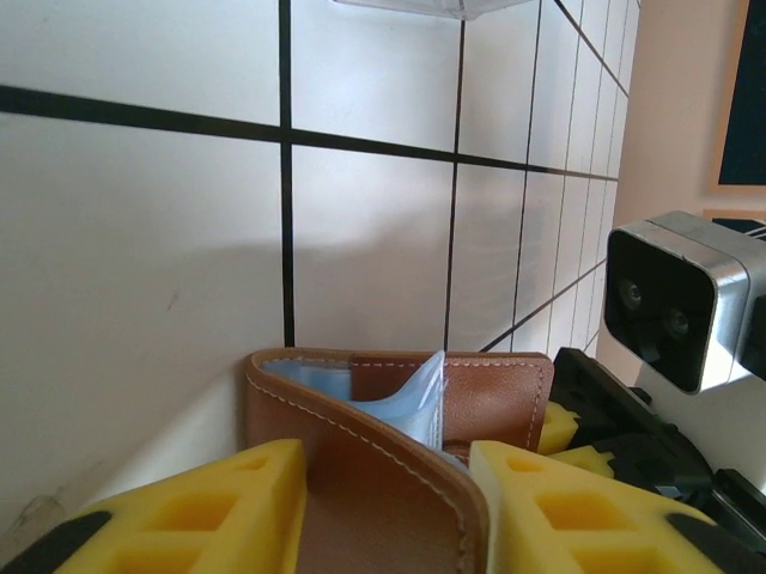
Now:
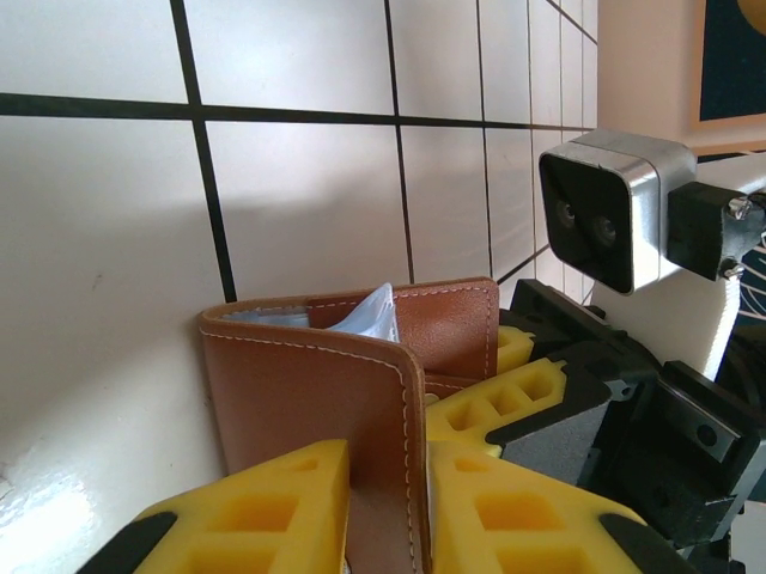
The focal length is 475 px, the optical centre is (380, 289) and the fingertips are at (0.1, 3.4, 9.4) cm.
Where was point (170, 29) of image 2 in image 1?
[275, 46]
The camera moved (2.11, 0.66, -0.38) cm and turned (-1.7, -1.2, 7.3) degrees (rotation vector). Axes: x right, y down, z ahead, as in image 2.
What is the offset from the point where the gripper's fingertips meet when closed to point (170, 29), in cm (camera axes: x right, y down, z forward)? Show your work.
Same point in image 1: (275, 46)
Lens distortion: small
Corrected for the turn = (275, 46) rotated by (1.7, 1.2, -7.3) degrees = (253, 44)
Parallax in x = 253 - 170 = 83 px
Pixels from centre = 253 - 380 = -127 px
Depth = (focal length * move right - pixels from centre * move ahead) / parallax = (475 * 2.11 - (-127) * (-0.38)) / 83 = (1002.25 - 48.26) / 83 = 953.99 / 83 = 11.5 cm
Right of the camera ≈ -5.2 cm
Down from the camera ≈ -6.4 cm
From the fingertips = (right, down, depth) - fingertips = (-5.2, -6.4, 11.5) - (0.1, 3.4, 9.4) = (-5.3, -9.8, 2.1) cm
If I closed now, would that point be between the fingertips? no
